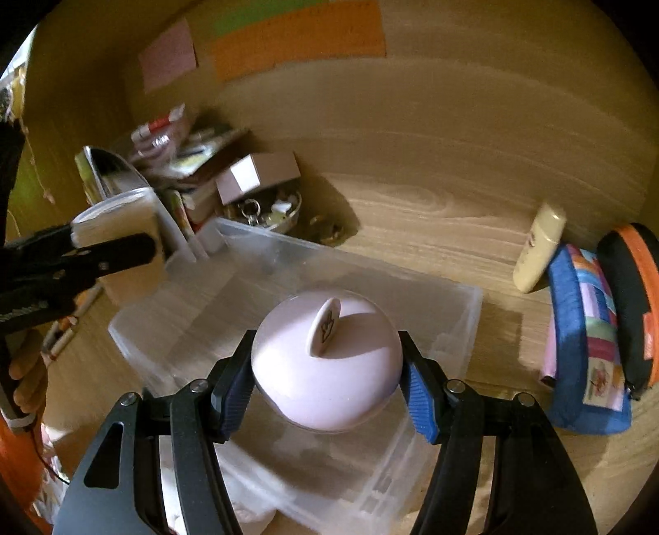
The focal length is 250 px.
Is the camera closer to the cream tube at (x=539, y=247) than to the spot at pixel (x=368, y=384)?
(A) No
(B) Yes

(A)

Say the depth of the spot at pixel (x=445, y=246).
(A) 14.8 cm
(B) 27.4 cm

(B)

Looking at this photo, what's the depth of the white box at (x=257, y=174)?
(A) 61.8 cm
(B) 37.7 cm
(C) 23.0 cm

(C)

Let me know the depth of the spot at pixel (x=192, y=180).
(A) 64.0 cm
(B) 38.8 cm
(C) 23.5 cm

(C)

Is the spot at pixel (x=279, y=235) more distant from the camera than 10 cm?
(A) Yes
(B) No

(A)

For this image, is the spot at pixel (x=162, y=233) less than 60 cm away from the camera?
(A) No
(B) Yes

(B)

